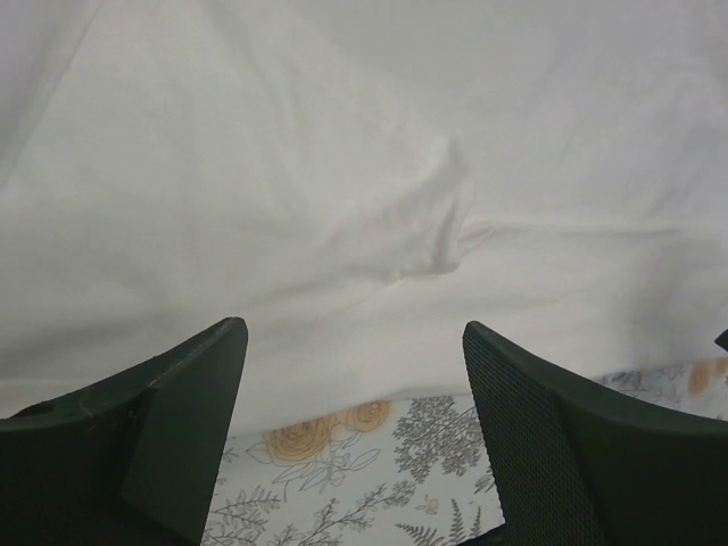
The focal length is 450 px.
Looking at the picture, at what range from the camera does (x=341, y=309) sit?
0.761 feet

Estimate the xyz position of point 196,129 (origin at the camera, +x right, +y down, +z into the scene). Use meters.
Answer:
(-0.067, -0.062, 0.187)

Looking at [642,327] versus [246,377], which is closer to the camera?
[246,377]

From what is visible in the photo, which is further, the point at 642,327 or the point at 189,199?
the point at 642,327

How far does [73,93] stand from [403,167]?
0.149 m

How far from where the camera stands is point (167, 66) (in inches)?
7.03

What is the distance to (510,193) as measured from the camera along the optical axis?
0.273 metres

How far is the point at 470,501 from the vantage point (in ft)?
0.983

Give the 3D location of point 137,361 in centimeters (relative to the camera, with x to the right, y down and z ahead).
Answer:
(-9.3, 3.6, 19.0)

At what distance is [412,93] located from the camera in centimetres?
23.1

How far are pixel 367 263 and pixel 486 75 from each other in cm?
12.8

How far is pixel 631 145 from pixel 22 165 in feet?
1.196

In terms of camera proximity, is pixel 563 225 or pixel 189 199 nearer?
pixel 189 199

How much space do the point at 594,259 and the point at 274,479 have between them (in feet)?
0.856

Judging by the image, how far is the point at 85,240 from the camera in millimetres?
175

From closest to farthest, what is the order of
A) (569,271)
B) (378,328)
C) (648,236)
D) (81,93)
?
(81,93)
(378,328)
(569,271)
(648,236)

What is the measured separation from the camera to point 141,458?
8.0 cm

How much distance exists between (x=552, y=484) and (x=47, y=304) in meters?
0.183

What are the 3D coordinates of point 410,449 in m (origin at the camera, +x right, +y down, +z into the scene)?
(0.033, 0.104, 0.268)

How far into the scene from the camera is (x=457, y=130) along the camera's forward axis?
0.248 metres

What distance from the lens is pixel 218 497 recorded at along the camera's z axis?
0.216m

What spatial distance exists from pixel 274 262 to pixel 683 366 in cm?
40.0

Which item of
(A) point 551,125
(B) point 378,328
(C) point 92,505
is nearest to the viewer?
(C) point 92,505
